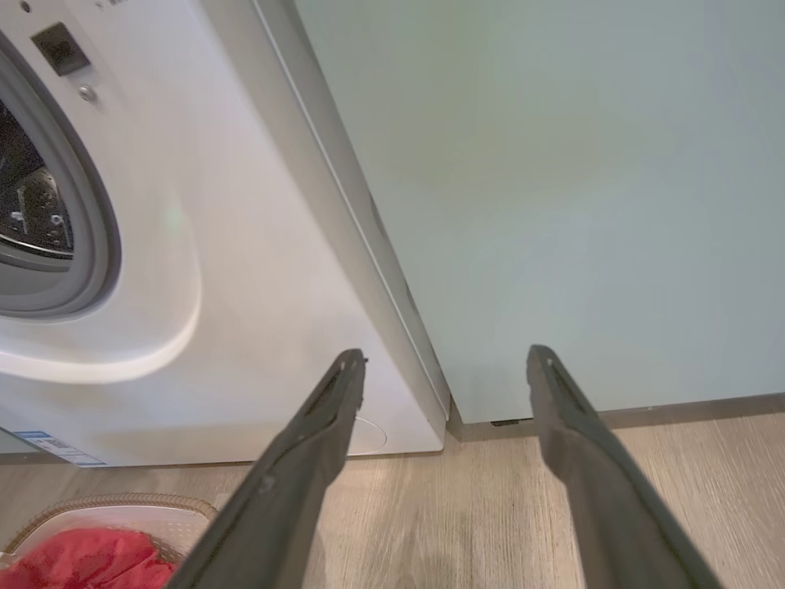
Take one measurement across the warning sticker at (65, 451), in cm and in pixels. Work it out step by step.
Physical size ≈ 10.5 cm
Opposite edges: (24, 431), (93, 465)
Size in the image = √((93 − 24)² + (465 − 431)²) = 77 px
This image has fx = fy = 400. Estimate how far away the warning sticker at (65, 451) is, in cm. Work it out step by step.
Depth = focal length × physical size / size in the image = 400 × 10.5 / 77 = 54.5 cm
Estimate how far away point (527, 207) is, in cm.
24.3
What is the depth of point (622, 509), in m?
0.064
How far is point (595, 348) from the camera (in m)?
0.340
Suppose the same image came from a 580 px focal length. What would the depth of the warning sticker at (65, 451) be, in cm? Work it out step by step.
Depth = focal length × physical size / size in the image = 580 × 10.5 / 77 = 79.1 cm
